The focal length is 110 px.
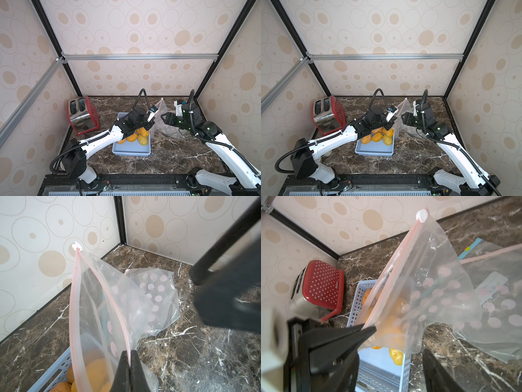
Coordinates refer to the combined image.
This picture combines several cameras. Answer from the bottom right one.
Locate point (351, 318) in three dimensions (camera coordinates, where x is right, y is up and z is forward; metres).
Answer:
(-0.160, -0.090, 0.434)

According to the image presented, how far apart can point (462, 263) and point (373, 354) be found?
44.1 centimetres

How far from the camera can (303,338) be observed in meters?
0.13

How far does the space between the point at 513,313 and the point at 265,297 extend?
3.107 ft

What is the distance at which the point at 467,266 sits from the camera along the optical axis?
35.7cm

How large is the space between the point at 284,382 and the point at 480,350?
0.38 meters

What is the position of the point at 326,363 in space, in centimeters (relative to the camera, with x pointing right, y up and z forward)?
(-7.1, -7.1, 11.9)

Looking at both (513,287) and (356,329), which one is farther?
(513,287)

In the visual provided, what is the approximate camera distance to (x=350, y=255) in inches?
29.19

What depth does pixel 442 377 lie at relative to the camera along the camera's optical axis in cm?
6.9

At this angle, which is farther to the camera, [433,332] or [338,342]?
[433,332]

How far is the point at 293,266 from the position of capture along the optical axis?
628mm

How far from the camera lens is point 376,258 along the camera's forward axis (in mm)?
597

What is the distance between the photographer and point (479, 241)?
363 mm

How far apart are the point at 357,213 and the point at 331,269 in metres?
0.31

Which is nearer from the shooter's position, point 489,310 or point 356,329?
point 356,329

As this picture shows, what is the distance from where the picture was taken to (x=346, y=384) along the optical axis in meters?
0.07
